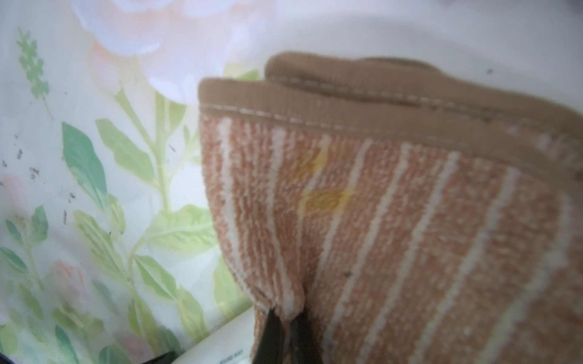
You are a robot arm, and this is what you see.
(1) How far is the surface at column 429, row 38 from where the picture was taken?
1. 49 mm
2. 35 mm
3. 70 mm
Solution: 3
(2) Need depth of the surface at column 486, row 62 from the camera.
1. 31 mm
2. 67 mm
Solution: 2
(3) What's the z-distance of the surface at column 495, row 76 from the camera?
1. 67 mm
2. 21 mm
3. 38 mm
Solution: 1
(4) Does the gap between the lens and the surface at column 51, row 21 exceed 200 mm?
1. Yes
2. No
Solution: 2
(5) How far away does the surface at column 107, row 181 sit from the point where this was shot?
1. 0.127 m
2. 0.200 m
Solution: 1
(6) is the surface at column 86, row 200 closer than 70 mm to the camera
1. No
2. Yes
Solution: 1
